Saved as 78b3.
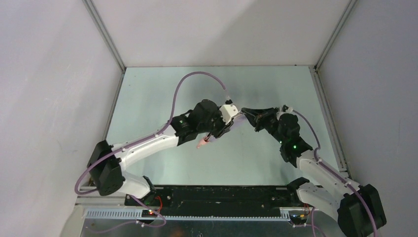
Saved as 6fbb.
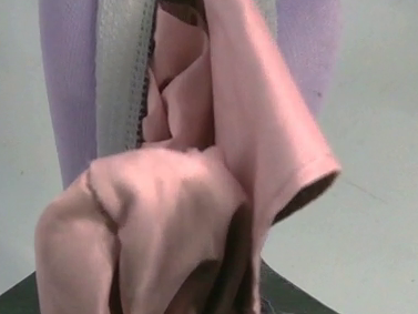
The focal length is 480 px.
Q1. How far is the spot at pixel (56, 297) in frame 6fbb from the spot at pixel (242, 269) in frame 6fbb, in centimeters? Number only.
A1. 3.0

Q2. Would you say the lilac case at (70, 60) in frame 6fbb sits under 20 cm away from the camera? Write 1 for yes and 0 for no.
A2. 1

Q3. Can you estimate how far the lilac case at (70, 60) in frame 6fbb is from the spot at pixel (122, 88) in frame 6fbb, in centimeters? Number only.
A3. 1.2

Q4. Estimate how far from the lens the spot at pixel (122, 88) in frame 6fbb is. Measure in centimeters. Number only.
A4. 8.4

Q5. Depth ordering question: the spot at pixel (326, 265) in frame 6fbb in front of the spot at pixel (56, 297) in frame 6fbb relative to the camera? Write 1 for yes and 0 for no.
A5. 0

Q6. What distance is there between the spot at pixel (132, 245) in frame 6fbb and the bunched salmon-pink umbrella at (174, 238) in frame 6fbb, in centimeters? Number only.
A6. 0.6

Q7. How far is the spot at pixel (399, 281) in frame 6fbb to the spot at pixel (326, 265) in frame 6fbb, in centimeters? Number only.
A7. 4.6

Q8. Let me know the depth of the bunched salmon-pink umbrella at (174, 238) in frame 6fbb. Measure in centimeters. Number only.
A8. 7.1

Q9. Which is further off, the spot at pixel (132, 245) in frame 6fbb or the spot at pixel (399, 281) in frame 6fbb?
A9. spot at pixel (399, 281) in frame 6fbb

